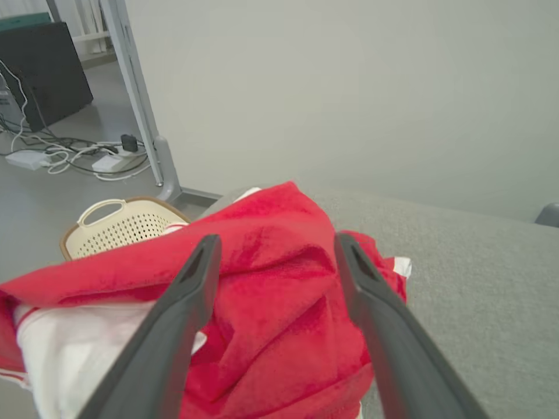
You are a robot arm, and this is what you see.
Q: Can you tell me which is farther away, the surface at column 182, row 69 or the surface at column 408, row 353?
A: The surface at column 182, row 69
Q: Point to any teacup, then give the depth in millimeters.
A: I don't see the teacup anywhere in the frame.
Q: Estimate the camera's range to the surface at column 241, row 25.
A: Approx. 581mm
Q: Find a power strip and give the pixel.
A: column 29, row 160
